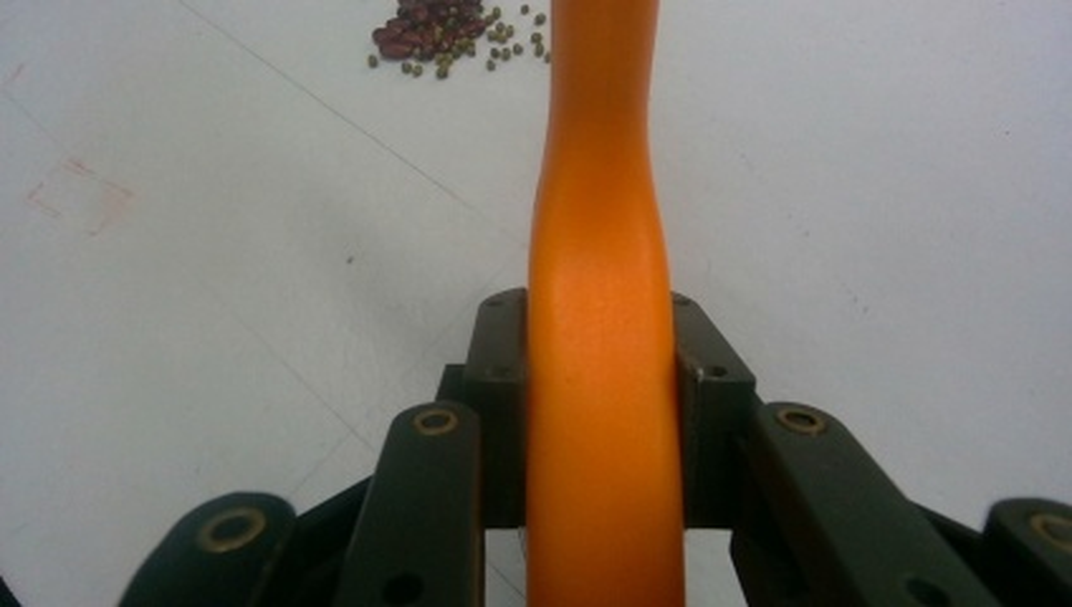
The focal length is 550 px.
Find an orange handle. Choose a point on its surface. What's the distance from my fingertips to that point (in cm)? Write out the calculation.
Where the fingertips would meet: at (578, 335), depth ~ 11.2 cm
Orange handle: at (605, 453), depth ~ 7.5 cm
Forward = object depth - fingertip depth = 7.5 - 11.2 = -3.7 cm
Right of the fingertips ~ 0.1 cm
Down from the fingertips ~ 1.4 cm
Distance = sqrt(forward**2 + right**2 + down**2) = sqrt((-3.7)**2 + 0.1**2 + 1.4**2) = 4.0 cm
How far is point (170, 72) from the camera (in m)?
0.265
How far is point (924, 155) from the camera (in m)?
0.220
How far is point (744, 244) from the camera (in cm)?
21.0
